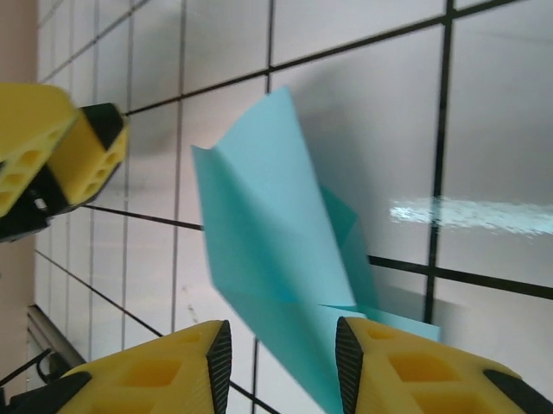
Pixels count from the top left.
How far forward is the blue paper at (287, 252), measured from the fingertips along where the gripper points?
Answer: Still 2.7 inches.
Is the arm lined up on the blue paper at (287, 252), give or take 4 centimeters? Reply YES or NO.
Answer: YES.
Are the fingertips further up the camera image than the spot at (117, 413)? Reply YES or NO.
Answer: YES.
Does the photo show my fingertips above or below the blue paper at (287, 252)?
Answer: In the photo, the fingertips are below the blue paper at (287, 252).
